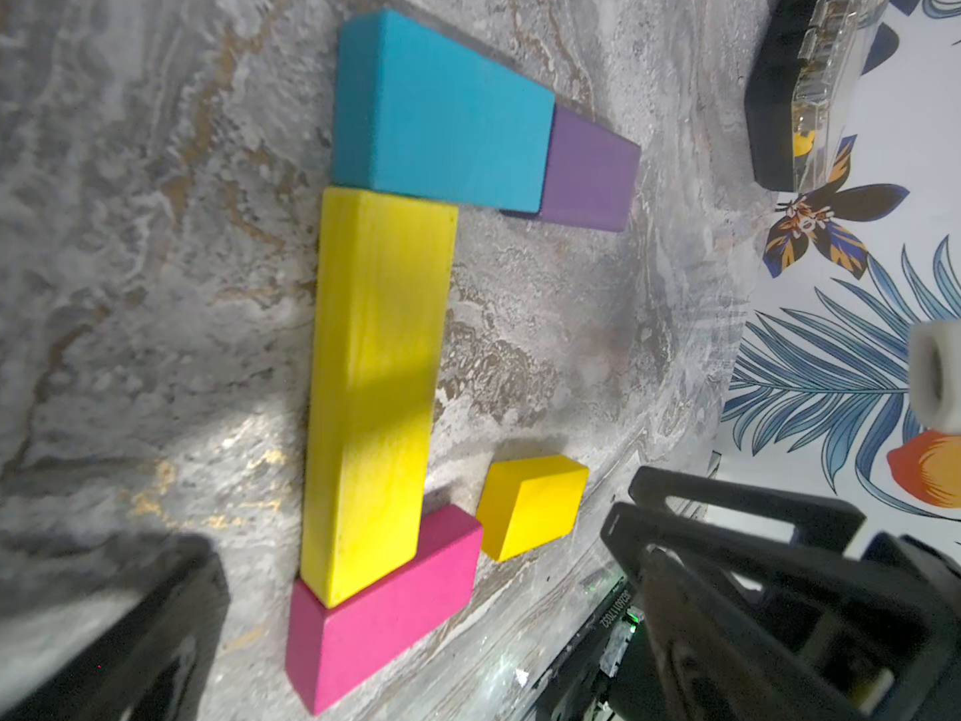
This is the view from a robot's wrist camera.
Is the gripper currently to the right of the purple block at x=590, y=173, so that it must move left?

no

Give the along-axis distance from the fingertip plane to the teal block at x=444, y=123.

3.9 centimeters

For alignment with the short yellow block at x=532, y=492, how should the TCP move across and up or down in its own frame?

right 3.7 centimeters, down 3.5 centimeters

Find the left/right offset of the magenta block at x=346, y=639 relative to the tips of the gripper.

left 2.1 centimeters

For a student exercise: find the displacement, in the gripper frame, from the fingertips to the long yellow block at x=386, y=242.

left 0.9 centimeters, up 6.2 centimeters, forward 2.6 centimeters

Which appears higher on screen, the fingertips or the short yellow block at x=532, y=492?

the short yellow block at x=532, y=492

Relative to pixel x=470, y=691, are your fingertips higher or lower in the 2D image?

higher

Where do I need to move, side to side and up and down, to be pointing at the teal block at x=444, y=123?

right 0.2 centimeters, up 8.2 centimeters

